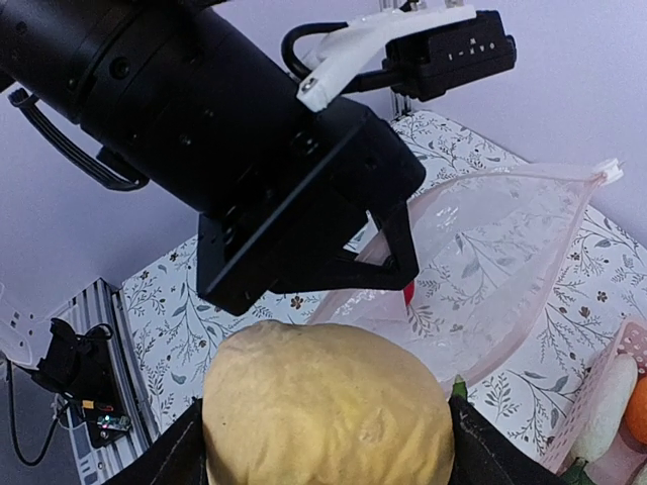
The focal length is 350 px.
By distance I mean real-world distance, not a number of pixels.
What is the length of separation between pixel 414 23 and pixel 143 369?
505mm

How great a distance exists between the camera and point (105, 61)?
6.7cm

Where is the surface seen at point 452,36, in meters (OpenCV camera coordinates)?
(0.044, -0.070, 0.099)

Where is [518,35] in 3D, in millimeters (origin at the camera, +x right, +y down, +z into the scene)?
(296, -314, 406)

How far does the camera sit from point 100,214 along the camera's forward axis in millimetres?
503

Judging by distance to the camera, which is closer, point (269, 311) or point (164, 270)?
point (269, 311)

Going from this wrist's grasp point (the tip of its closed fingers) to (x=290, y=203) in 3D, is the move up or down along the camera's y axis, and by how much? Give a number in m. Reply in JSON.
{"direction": "up", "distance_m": 0.061}

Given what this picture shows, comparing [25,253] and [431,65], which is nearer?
[431,65]

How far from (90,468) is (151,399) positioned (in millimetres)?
149

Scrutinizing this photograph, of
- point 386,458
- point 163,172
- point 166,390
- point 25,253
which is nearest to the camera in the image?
point 386,458

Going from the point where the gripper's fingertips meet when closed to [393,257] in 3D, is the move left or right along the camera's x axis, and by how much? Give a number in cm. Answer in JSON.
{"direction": "right", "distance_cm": 3.0}

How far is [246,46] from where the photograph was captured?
0.289ft

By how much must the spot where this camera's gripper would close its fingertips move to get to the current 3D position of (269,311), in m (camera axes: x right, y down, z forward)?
(-0.075, 0.042, 0.354)

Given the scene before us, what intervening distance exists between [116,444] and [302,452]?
1.517 feet

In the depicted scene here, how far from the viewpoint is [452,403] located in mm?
83

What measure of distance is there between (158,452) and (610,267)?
21.07 inches

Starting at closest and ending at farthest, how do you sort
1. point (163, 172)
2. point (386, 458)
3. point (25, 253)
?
point (386, 458), point (163, 172), point (25, 253)

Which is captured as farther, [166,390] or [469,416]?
[166,390]

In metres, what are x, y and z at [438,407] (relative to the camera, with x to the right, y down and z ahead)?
(0.027, 0.040, 0.073)

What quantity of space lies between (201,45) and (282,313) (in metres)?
0.393

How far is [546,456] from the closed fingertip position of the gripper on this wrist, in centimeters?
31.0

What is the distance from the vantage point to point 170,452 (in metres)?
0.061

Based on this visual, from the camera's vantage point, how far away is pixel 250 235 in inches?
3.38

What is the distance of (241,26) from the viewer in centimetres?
45.7

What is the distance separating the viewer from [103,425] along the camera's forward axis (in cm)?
34.9

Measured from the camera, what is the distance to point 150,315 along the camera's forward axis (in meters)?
0.480

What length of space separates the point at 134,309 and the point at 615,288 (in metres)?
0.717
